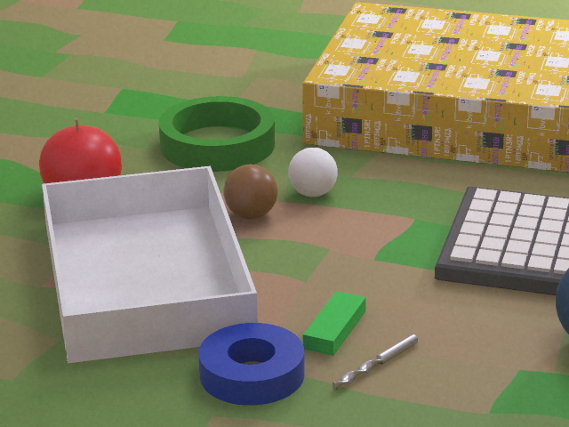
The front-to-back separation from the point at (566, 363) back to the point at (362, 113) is 0.3 meters.
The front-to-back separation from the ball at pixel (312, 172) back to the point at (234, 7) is 0.4 meters.
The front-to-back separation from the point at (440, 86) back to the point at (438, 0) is 0.3 meters.
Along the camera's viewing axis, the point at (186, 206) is 1.3 meters out.
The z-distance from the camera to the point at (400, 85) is 1.4 meters.
